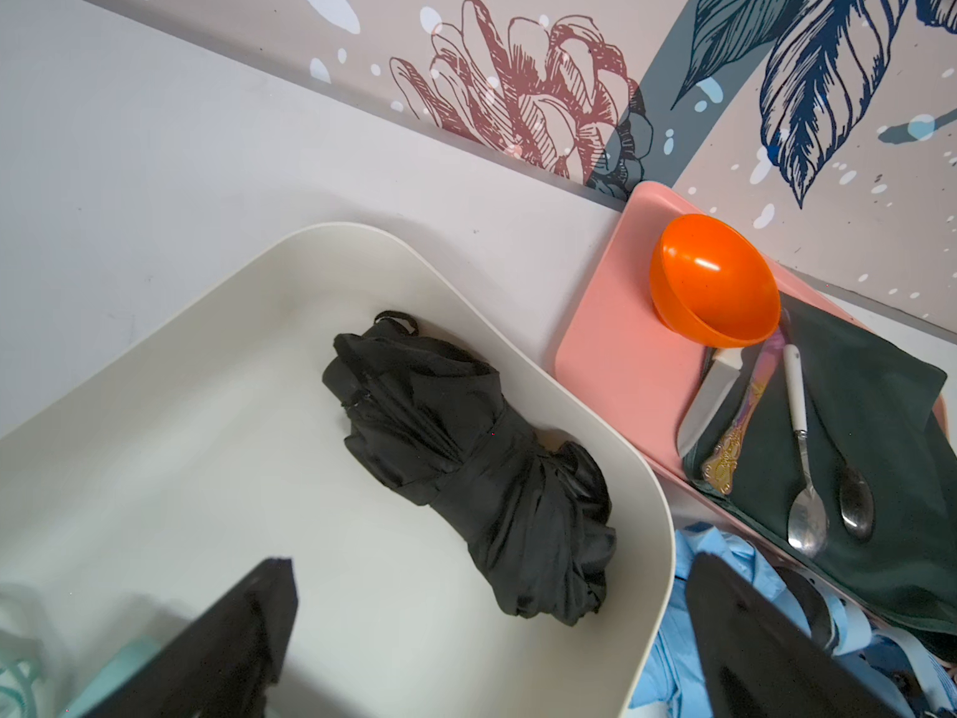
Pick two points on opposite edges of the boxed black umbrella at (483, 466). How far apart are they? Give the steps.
Physical size ≈ 18.1 cm
Endpoints: (354, 333), (606, 594)
Apparent size = sqrt((606 - 354)^2 + (594 - 333)^2) = 363 px
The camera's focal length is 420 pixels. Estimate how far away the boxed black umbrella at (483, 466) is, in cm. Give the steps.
Depth = focal length * physical size / apparent size = 420 * 18.1 / 363 = 20.9 cm
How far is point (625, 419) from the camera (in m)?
0.32
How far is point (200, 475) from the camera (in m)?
0.23
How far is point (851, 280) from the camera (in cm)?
51.8
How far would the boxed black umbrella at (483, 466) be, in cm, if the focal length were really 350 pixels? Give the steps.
Depth = focal length * physical size / apparent size = 350 * 18.1 / 363 = 17.5 cm
